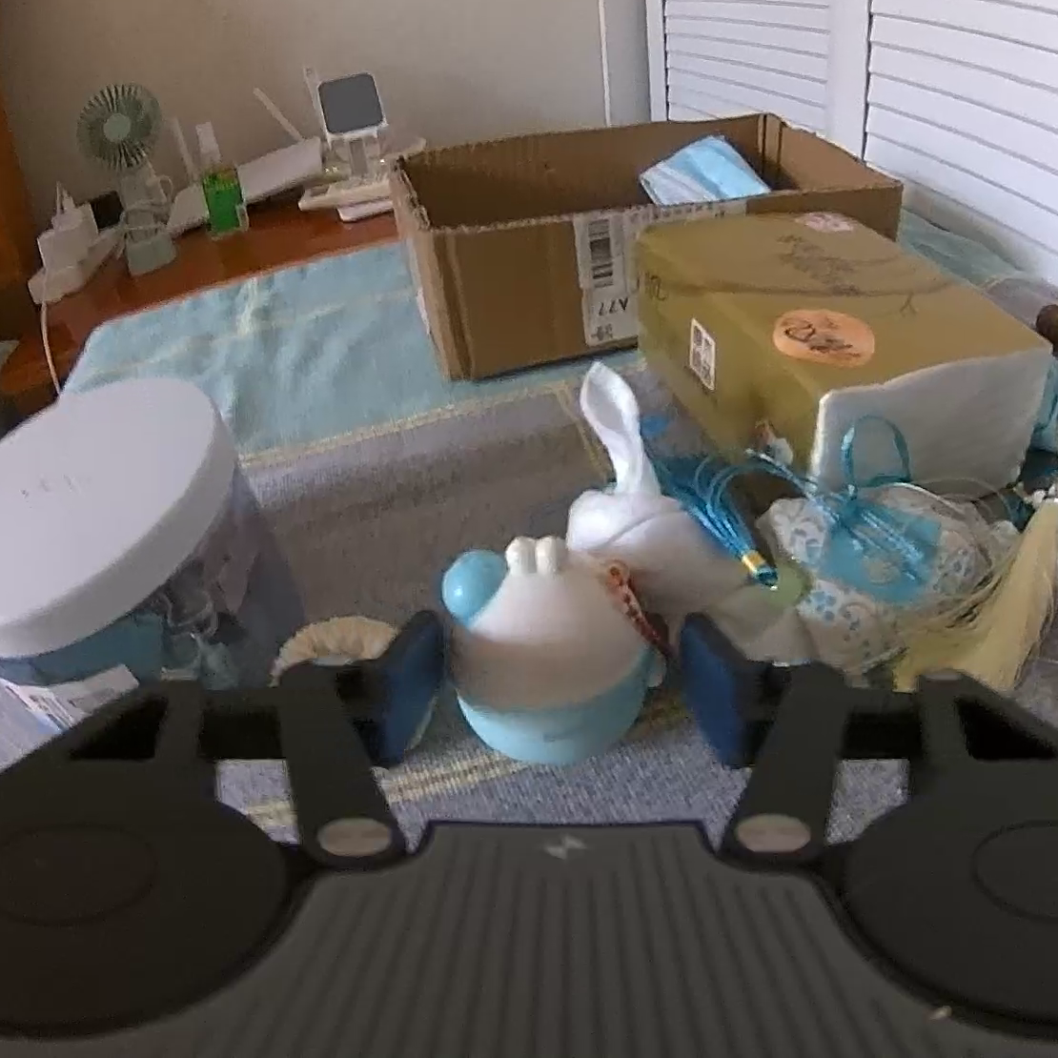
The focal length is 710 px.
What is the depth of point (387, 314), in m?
0.354
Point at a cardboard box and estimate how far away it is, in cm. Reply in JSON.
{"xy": [521, 233], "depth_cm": 25.4}
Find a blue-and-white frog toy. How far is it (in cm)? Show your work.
Position in the image: (553, 673)
Edges: (458, 702), (615, 598)
Span in the image = √((615 − 458)² + (702 − 598)²) = 188 px
True span ≈ 3.9 cm
Depth = focal length × true span ÷ span in the image = 710 × 3.9 ÷ 188 = 14.7 cm
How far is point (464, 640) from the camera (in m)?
0.138
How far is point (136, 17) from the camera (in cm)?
65.3
